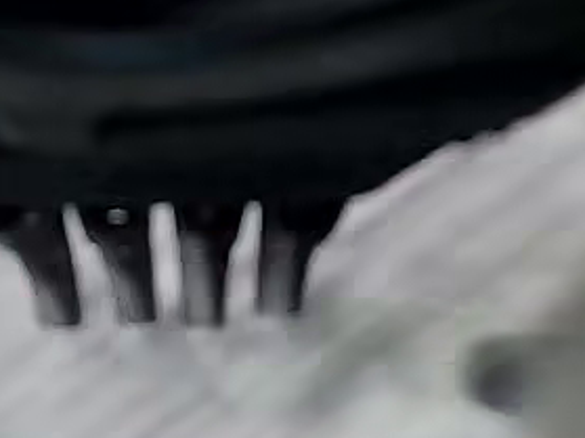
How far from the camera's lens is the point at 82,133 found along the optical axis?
0.208 feet

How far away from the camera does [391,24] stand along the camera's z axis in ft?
0.182

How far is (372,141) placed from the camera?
0.071 meters

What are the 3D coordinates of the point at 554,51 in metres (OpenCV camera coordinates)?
(0.022, -0.014, 0.065)

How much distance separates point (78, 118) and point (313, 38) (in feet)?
0.074

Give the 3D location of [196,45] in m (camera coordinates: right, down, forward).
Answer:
(-0.008, -0.013, 0.052)

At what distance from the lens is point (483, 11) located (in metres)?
0.058

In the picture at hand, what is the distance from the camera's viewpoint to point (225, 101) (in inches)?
2.33

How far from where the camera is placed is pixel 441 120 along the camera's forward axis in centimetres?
6.9

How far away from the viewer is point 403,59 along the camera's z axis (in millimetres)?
59

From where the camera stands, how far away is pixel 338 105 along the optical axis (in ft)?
0.207

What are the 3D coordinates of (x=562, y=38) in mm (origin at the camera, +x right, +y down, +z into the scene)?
(23, -15, 64)

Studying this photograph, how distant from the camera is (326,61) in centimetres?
5.7
